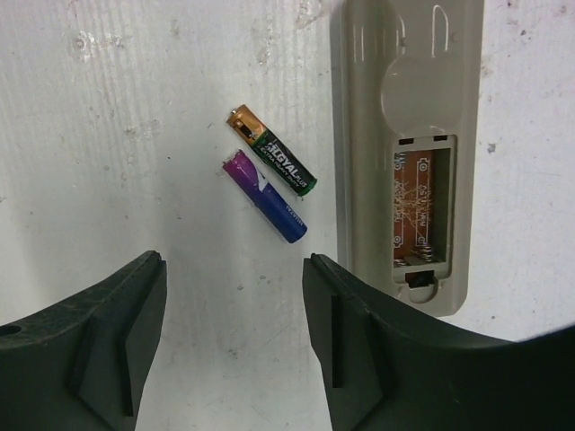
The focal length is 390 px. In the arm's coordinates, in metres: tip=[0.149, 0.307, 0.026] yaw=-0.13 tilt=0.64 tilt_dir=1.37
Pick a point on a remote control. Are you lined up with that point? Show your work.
Remote control: pixel (406, 135)
Spot straight below the gripper: (232, 246)
Gap right in the picture ≈ 0.061 m
Gap up in the picture ≈ 0.048 m
Picture right, in the arm's axes = (cos(yaw), sin(yaw)) = (cos(-0.13), sin(-0.13)) = (0.992, -0.130)
Picture up, in the arm's axes = (-sin(yaw), cos(yaw)) = (0.130, 0.992)
Move = gap right × picture right + gap up × picture up = 0.061 × (0.992, -0.130) + 0.048 × (0.130, 0.992) = (0.067, 0.040) m
Target = tip + move = (0.149, 0.307) + (0.067, 0.040) = (0.216, 0.347) m
Distance to move = √(0.067² + 0.040²) = 0.078 m
Lined up (within 0.02 m)? 0.078 ≥ 0.02, so no
